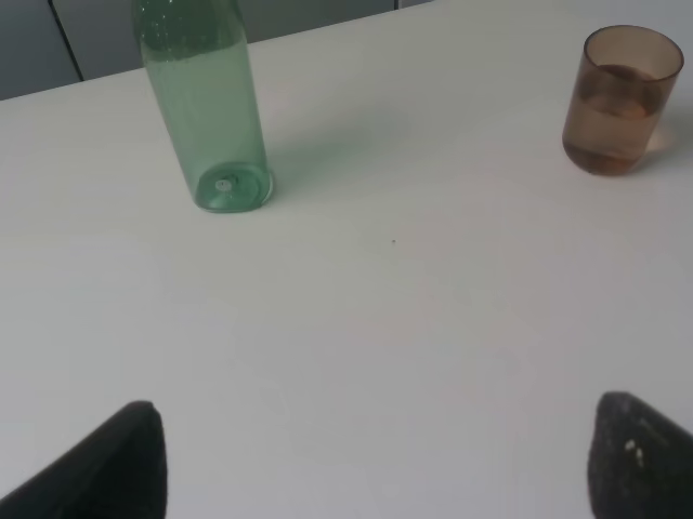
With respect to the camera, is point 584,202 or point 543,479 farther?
point 584,202

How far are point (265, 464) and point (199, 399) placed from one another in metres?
0.06

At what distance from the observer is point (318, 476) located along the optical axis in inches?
14.57

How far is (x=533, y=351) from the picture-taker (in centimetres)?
42.1

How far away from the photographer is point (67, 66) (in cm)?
75.1

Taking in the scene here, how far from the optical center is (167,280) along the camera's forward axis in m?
0.48

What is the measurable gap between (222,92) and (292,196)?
0.384 ft

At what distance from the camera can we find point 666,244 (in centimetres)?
47.9

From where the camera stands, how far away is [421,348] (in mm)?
425

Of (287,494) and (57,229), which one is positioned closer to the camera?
(287,494)

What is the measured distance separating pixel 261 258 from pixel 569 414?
0.767 ft

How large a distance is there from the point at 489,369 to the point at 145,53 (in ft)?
0.94

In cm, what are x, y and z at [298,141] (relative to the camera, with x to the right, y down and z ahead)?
(-4.1, -10.0, 56.9)

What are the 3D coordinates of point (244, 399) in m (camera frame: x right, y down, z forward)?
(-0.062, 0.088, 0.405)

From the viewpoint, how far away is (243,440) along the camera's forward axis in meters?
0.39

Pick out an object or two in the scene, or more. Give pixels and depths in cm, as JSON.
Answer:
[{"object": "cup", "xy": [623, 103], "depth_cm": 46.8}, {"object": "bottle", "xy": [207, 108], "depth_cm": 43.9}]

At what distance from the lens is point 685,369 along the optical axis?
1.346 ft
